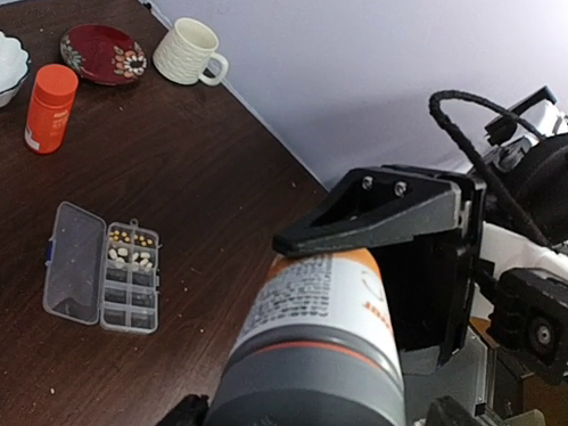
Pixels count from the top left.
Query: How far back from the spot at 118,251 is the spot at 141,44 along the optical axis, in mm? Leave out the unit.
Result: 225
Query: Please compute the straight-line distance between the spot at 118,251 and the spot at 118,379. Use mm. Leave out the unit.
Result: 148
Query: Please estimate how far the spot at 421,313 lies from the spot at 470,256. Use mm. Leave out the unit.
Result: 38
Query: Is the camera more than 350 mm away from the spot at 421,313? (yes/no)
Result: No
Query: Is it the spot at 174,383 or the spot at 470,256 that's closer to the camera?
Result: spot at 470,256
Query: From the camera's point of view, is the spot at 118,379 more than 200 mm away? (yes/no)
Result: Yes
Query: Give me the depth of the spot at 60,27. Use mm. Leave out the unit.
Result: 543
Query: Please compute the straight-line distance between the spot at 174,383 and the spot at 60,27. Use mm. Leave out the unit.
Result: 596
